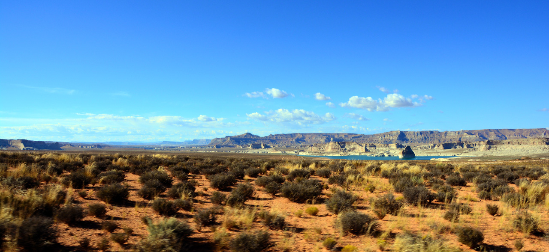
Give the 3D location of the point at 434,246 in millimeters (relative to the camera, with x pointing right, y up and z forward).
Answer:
(2909, -2194, 4445)

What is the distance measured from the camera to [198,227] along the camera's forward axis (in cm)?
585

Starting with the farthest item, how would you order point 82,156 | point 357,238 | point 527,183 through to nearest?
point 82,156 > point 527,183 > point 357,238

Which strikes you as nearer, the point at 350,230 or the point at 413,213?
the point at 350,230

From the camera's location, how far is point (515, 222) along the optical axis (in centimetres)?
604

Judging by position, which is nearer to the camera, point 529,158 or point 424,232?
point 424,232

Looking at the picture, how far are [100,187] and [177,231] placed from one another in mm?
6069

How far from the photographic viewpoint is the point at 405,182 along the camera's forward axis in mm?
11281

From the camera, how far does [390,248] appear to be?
5.03 m

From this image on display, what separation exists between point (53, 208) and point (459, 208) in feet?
37.2

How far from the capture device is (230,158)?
26.0m

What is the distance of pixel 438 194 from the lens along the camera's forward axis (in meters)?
9.14

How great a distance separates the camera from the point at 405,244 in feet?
15.7

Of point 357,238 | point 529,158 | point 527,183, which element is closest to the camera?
point 357,238

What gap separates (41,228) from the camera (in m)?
4.40

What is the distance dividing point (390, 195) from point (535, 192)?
6171 mm

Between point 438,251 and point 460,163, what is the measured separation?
109 ft

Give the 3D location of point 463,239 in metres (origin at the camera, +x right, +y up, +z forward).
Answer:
(4.08, -2.47, 5.29)

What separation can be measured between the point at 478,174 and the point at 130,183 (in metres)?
18.9

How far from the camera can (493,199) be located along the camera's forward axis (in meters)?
9.44

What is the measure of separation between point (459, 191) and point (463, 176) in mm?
4433

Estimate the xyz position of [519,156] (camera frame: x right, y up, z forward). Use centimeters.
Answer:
(6595, -831, 6569)
